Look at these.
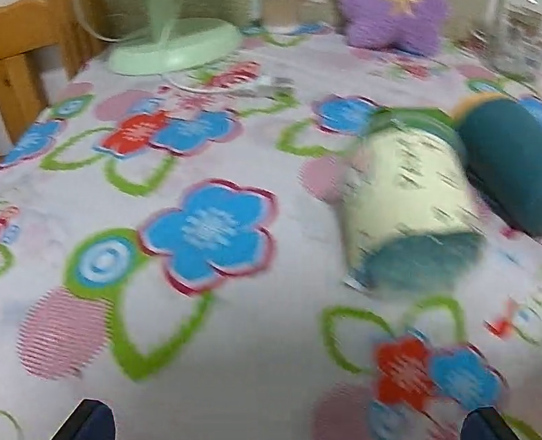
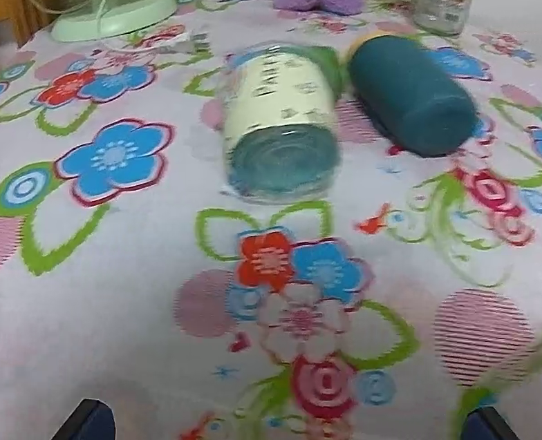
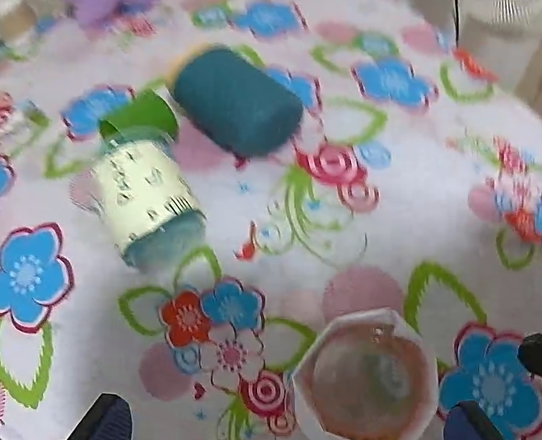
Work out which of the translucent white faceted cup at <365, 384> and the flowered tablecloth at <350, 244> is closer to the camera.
translucent white faceted cup
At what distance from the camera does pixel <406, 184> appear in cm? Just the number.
32.7
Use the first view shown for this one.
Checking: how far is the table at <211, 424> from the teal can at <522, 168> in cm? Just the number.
23.1
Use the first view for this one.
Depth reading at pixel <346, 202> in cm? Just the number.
22.6
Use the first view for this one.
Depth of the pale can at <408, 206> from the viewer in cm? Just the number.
18.1
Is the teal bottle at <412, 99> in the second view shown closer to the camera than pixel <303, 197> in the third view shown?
yes
